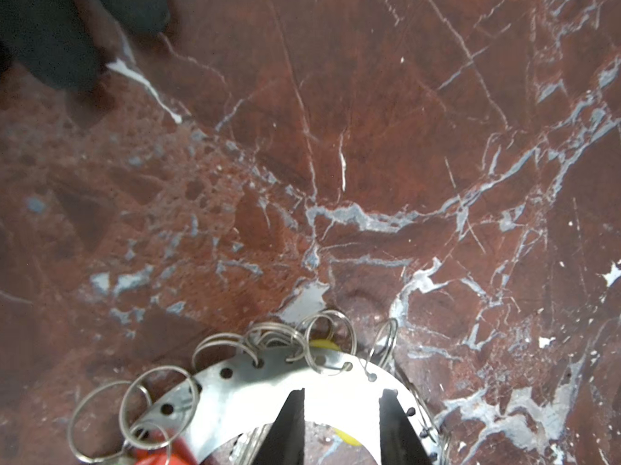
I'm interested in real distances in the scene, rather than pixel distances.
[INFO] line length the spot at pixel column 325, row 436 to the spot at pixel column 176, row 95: 136 mm
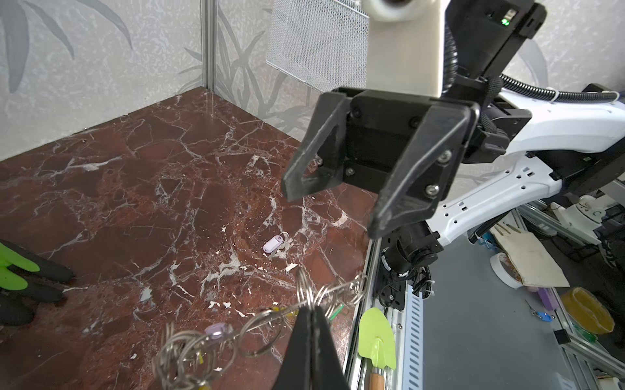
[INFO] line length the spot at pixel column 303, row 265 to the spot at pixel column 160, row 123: 518 mm
